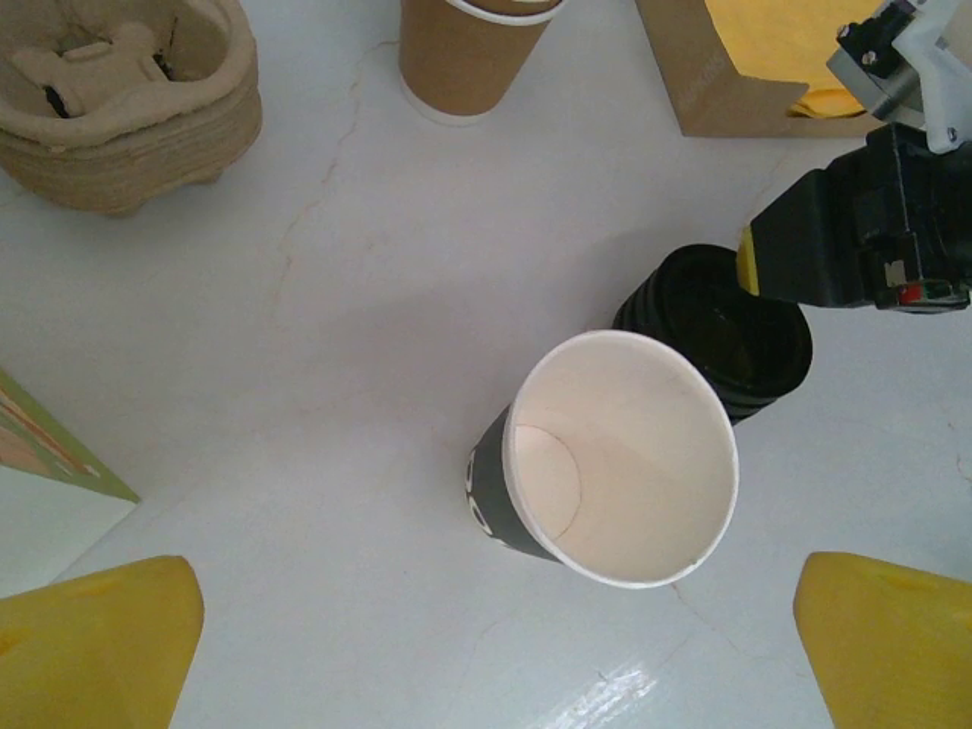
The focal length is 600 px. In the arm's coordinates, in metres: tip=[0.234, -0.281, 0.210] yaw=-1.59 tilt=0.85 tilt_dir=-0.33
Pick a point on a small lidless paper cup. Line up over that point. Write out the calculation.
Small lidless paper cup: at (620, 456)
Where the gripper would land: (359, 585)
Gap right in the picture ~ 0.109 m
Gap up in the picture ~ 0.053 m
Picture right, in the arm's axes = (cos(yaw), sin(yaw)) = (cos(-1.59), sin(-1.59)) = (-0.019, -1.000)
Picture up, in the arm's axes = (-sin(yaw), cos(yaw)) = (1.000, -0.019)
Move = gap right * picture right + gap up * picture up = 0.109 * (-0.019, -1.000) + 0.053 * (1.000, -0.019) = (0.051, -0.110) m
Goal = tip + move = (0.234, -0.281) + (0.051, -0.110) = (0.285, -0.391) m
Distance to move = sqrt(0.051**2 + (-0.110)**2) = 0.121 m
Already lined up (within 0.02 m)? 0.121 >= 0.02, so no
